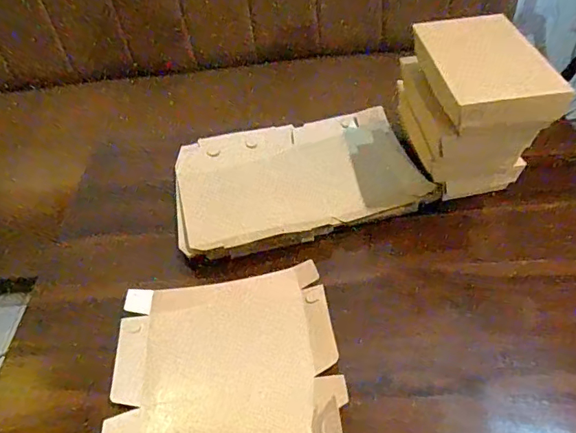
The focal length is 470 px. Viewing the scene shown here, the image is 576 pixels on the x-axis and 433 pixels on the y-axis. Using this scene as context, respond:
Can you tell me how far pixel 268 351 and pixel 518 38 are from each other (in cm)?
44.3

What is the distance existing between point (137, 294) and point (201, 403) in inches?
6.01

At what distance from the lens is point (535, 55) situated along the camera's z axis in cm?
48.6

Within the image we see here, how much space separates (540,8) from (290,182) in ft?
4.505

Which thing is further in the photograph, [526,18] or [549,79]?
[526,18]

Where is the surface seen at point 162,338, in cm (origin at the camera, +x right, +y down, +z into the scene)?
(-14.5, 14.0, 53.7)

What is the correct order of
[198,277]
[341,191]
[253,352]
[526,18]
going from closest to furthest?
[253,352], [198,277], [341,191], [526,18]

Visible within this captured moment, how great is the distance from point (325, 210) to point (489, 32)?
0.946 feet

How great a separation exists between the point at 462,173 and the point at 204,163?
14.53 inches

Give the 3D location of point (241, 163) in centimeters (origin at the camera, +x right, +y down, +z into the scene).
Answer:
(-7.1, -8.1, 71.2)

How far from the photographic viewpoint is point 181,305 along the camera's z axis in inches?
22.04

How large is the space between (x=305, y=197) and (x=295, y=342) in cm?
22.0

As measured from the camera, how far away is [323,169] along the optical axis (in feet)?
2.264

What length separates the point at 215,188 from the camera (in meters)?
0.671

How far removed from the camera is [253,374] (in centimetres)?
50.0

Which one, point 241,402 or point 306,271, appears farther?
point 306,271

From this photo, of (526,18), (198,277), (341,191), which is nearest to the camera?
(198,277)

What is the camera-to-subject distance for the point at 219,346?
0.528m

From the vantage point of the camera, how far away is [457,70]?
1.585ft

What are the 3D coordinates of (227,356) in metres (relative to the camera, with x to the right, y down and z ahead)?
(-0.068, 0.156, 0.519)

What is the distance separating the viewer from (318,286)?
1.770 feet

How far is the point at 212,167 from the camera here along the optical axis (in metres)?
0.703
